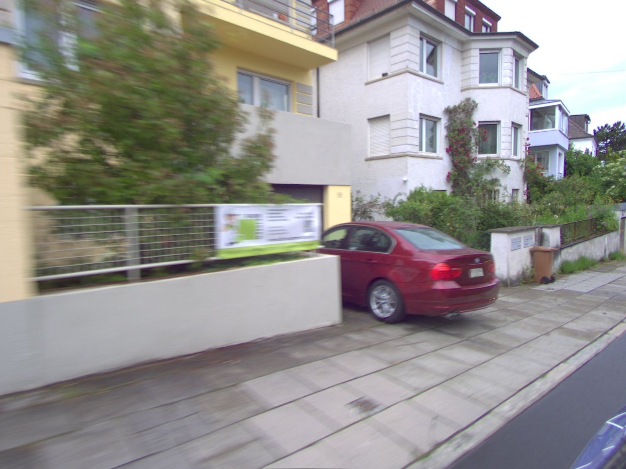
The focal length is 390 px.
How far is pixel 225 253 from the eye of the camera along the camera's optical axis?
14.4 feet

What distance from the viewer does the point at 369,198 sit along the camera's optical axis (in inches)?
645

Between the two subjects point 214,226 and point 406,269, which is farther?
point 406,269

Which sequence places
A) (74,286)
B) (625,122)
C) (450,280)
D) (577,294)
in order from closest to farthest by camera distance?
(74,286) < (450,280) < (577,294) < (625,122)

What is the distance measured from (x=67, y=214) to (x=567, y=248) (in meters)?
13.4

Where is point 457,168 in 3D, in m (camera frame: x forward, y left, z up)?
(17.03, -6.28, 2.78)

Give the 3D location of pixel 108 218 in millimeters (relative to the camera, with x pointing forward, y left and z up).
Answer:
(3930, 2085, 155)

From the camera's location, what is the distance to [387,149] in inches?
620

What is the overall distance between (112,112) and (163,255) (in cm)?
146

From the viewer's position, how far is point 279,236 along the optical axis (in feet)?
16.2

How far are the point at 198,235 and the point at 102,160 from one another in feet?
4.46

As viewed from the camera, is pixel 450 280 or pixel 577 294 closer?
pixel 450 280

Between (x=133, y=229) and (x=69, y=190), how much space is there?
0.93 meters

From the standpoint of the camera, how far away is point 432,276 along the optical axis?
5.07m

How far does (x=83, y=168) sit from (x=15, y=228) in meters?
0.96

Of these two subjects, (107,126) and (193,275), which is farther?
(107,126)

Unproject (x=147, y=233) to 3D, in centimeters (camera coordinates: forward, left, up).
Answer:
(397, 171, 0)

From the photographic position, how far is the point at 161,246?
4.18 m

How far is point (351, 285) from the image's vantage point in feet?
20.1

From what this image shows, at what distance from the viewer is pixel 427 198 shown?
12.7 m

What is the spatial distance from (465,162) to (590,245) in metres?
5.53

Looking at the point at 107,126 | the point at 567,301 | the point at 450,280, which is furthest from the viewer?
the point at 567,301

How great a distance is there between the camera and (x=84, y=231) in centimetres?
348
